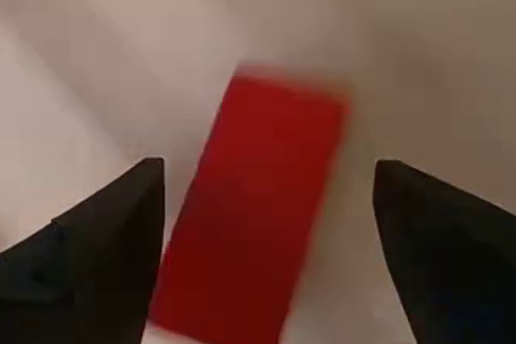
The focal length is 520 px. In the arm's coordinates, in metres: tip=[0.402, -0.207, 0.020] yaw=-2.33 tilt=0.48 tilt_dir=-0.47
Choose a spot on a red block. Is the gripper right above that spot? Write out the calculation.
Red block: at (234, 259)
Spot straight below the gripper: (276, 187)
Offset right in the image ~ -0.009 m
Offset up in the image ~ -0.015 m
Image right, in the arm's axes = (cos(yaw), sin(yaw)) = (cos(-2.33), sin(-2.33)) = (-0.688, -0.725)
Image up, in the arm's axes = (-sin(yaw), cos(yaw)) = (0.725, -0.688)
Move = offset right * image right + offset up * image up = -0.009 * (-0.688, -0.725) + (-0.015) * (0.725, -0.688) = (-0.005, 0.017) m
New position = tip + move = (0.402, -0.207) + (-0.005, 0.017) = (0.397, -0.190) m
Length of the move = sqrt((-0.005)**2 + 0.017**2) = 0.018 m
Lined up (within 0.02 m)? 0.018 < 0.02, so yes
